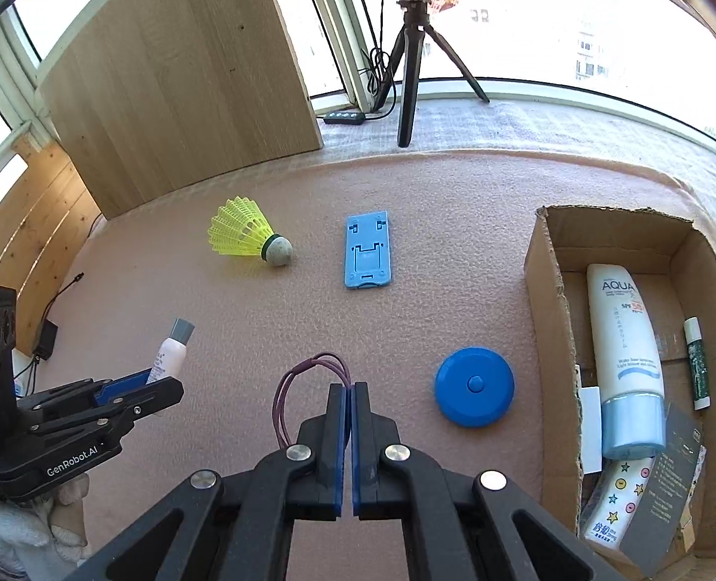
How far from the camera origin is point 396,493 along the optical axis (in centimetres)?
6.3

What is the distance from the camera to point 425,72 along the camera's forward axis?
40.7 cm

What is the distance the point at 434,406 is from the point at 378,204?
0.193m

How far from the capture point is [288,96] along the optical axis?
33.3 centimetres

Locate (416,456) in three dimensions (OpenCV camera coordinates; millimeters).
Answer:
(16, 45, 74)

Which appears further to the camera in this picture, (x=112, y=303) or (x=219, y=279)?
(x=112, y=303)

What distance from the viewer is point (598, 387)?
0.120 meters

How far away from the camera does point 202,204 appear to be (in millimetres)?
393

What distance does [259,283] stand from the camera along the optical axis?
271 mm

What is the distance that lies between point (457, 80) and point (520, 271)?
1.259 feet

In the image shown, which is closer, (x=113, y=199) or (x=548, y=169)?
(x=548, y=169)

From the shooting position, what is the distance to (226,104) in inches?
13.42

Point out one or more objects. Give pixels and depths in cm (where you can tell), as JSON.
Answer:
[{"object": "tripod", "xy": [414, 57], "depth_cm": 28.1}, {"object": "purple hair band", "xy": [295, 389]}, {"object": "sunscreen tube", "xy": [623, 351]}, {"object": "blue phone stand", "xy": [369, 249], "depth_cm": 25.2}, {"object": "wooden panel", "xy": [182, 84], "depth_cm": 31.4}, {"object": "round blue tape measure", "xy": [474, 394], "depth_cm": 16.3}]

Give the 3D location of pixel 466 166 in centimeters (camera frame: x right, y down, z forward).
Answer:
(11.6, -13.4, 29.5)

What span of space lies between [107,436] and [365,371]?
0.165m

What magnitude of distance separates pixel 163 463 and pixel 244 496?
0.211m

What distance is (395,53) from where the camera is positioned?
31.6 cm

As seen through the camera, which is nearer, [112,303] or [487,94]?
[112,303]
